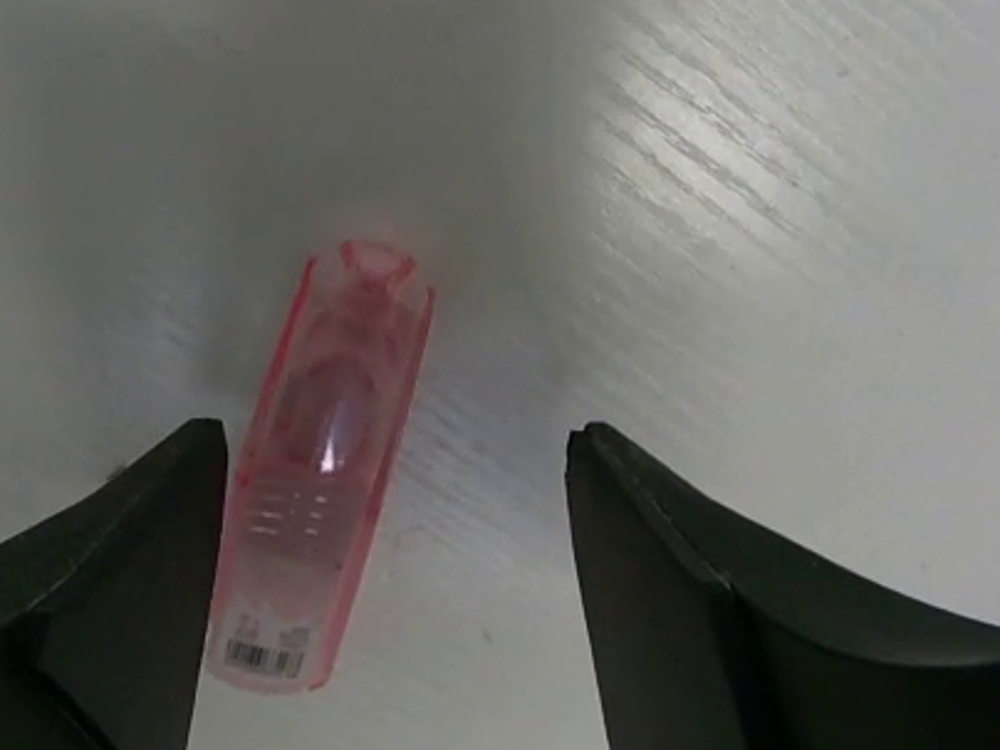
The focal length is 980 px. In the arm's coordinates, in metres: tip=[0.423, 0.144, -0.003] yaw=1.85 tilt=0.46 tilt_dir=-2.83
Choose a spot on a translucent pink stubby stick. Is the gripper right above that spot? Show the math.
Translucent pink stubby stick: at (320, 481)
Where the gripper would land: (393, 426)
Error right in the picture ≈ -0.012 m
Error up in the picture ≈ -0.009 m
Picture right, in the arm's axes = (cos(yaw), sin(yaw)) = (cos(1.85), sin(1.85)) = (-0.276, 0.961)
Picture up, in the arm's axes = (-sin(yaw), cos(yaw)) = (-0.961, -0.276)
Move = error right × picture right + error up × picture up = -0.012 × (-0.276, 0.961) + (-0.009) × (-0.961, -0.276) = (0.012, -0.009) m
Goal = tip + move = (0.423, 0.144) + (0.012, -0.009) = (0.435, 0.135) m
Distance to move = √(0.012² + (-0.009)²) = 0.015 m
Lined up (within 0.02 m)? 0.015 < 0.02, so yes
